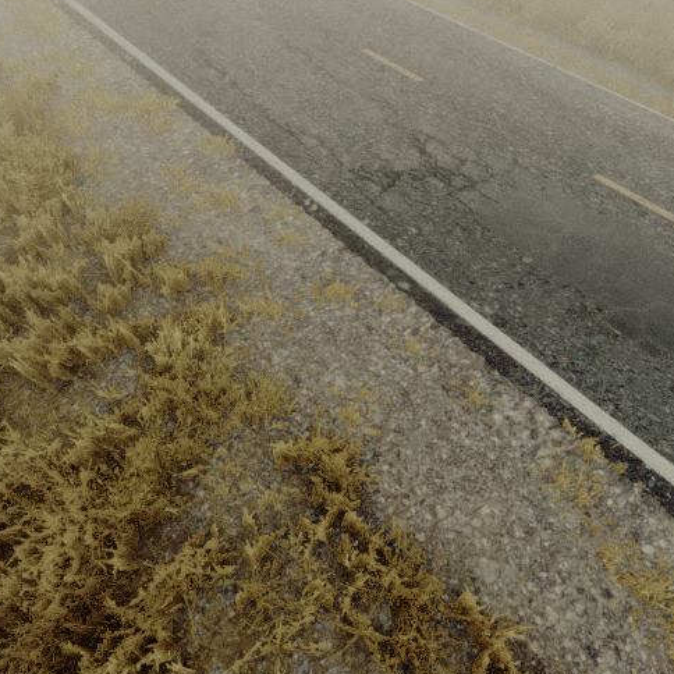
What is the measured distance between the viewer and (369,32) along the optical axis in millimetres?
9526

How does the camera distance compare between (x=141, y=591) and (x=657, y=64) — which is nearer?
(x=141, y=591)

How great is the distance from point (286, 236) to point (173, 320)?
174cm

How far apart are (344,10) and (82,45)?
17.8 feet

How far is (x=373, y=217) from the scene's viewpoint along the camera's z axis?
5596mm

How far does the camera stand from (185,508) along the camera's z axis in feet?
10.5

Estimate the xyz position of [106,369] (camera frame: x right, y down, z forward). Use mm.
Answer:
(-2054, 306, 3968)

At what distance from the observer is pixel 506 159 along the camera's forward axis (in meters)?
6.68

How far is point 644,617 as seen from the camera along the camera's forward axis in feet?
10.1

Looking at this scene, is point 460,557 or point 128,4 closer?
point 460,557

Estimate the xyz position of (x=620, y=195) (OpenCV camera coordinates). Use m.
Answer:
(3.93, -1.93, 6.33)

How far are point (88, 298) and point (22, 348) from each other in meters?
0.99

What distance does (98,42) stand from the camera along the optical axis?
8.38 metres

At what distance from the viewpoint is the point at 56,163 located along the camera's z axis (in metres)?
5.57

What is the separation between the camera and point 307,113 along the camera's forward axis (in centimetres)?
708

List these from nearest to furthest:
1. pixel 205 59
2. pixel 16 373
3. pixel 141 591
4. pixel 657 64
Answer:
pixel 141 591 < pixel 16 373 < pixel 205 59 < pixel 657 64

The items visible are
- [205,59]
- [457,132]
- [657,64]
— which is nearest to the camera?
[457,132]

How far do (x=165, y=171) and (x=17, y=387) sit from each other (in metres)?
3.45

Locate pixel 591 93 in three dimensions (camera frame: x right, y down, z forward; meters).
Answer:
(4.86, -4.60, 8.88)

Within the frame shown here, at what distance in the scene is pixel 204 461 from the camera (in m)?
3.48

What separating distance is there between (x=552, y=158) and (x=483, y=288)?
3.27 m

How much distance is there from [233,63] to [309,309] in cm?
565

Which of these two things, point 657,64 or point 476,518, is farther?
point 657,64
